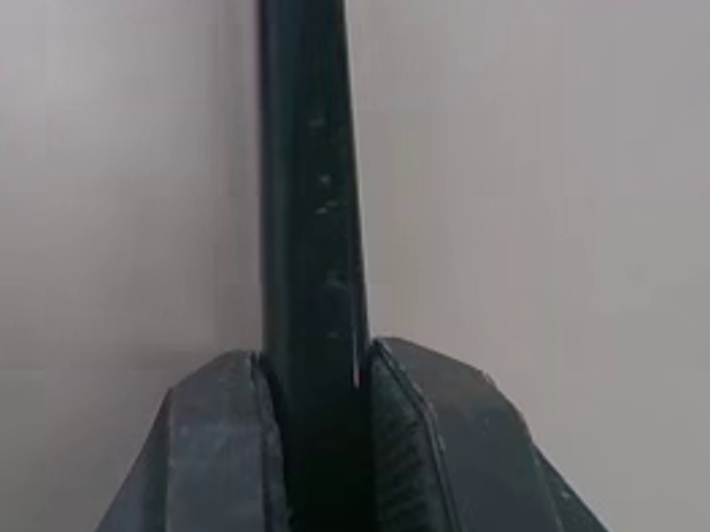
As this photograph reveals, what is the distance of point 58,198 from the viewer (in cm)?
10.8

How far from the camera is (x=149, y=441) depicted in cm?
8.1

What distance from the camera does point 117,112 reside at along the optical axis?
113 mm

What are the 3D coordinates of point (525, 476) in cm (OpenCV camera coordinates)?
(1.1, 1.4, 7.2)

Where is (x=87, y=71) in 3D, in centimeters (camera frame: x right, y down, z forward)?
(-2.9, -2.1, 11.6)

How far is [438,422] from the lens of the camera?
0.08 m

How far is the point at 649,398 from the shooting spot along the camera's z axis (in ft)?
0.34

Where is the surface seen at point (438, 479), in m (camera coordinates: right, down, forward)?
(0.005, 0.014, 0.072)

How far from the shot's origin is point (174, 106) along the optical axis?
0.11 m

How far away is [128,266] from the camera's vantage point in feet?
0.34

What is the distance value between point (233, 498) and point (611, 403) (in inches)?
1.81

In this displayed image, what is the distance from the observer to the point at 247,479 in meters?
0.07

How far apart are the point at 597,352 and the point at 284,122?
3.7cm

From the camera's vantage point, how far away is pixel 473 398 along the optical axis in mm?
82
